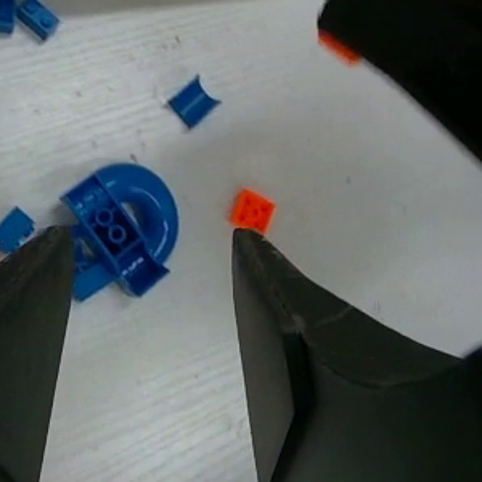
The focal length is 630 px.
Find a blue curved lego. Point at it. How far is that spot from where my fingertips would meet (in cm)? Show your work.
Where the fingertips would meet: at (160, 241), depth: about 14.9 cm
Blue curved lego: at (122, 248), depth: about 23.4 cm
Forward = object depth - fingertip depth = 23.4 - 14.9 = 8.5 cm
Right of the fingertips: about -1.7 cm
Down from the fingertips: about 1.2 cm
Total distance = sqrt(forward^2 + right^2 + down^2) = sqrt(8.5^2 + (-1.7)^2 + 1.2^2) = 8.8 cm
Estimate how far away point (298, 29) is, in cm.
29.9
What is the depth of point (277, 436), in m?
0.09
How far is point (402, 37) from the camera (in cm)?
16.7
